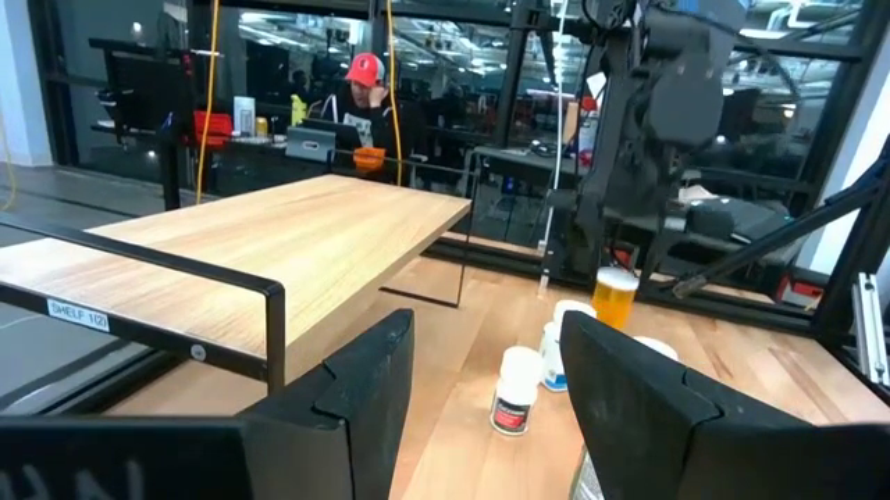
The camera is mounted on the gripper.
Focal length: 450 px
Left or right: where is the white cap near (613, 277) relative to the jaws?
right
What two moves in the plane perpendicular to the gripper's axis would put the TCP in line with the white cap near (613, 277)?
right 17.3 cm; down 13.9 cm
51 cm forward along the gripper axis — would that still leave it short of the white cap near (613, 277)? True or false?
false
